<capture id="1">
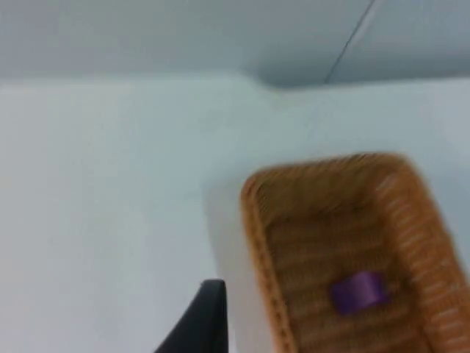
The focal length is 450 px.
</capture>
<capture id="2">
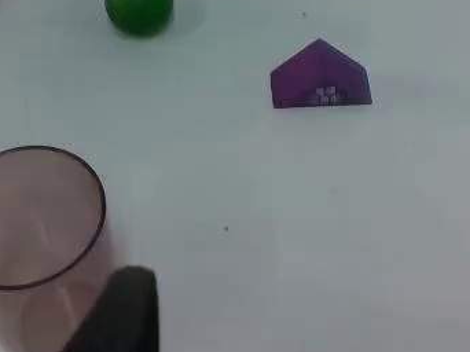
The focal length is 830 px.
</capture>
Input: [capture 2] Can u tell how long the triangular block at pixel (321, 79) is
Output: About 6 cm, I think.
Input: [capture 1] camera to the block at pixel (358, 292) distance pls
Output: About 44 cm.
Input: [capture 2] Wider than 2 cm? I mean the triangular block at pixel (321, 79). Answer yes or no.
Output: Yes
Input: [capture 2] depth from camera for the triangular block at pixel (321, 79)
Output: Depth: 48 cm.
